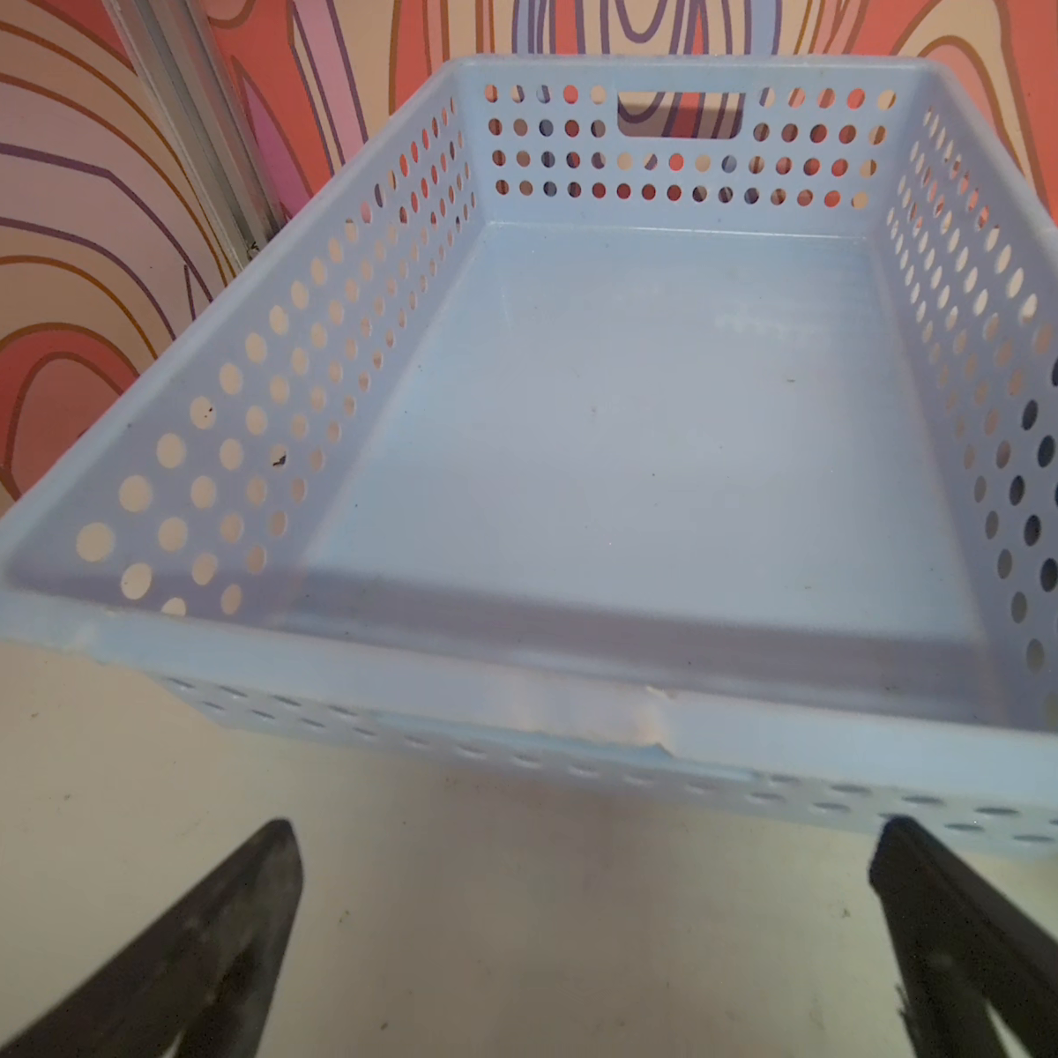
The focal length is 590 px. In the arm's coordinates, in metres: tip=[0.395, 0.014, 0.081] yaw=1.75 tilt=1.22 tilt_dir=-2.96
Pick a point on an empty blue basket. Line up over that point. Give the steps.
Empty blue basket: pixel (652, 723)
Where the gripper would land: (593, 942)
Error right in the image ≈ 0.011 m
Error up in the image ≈ 0.014 m
Image right, in the arm's axes = (cos(yaw), sin(yaw)) = (cos(1.75), sin(1.75)) = (-0.178, 0.984)
Image up, in the arm's axes = (-sin(yaw), cos(yaw)) = (-0.984, -0.178)
Move = error right × image right + error up × image up = 0.011 × (-0.178, 0.984) + 0.014 × (-0.984, -0.178) = (-0.016, 0.008) m
New position = tip + move = (0.395, 0.014) + (-0.016, 0.008) = (0.379, 0.022) m
Length of the move = √((-0.016)² + 0.008²) = 0.018 m
Already lined up (within 0.02 m)? 0.018 < 0.02, so yes
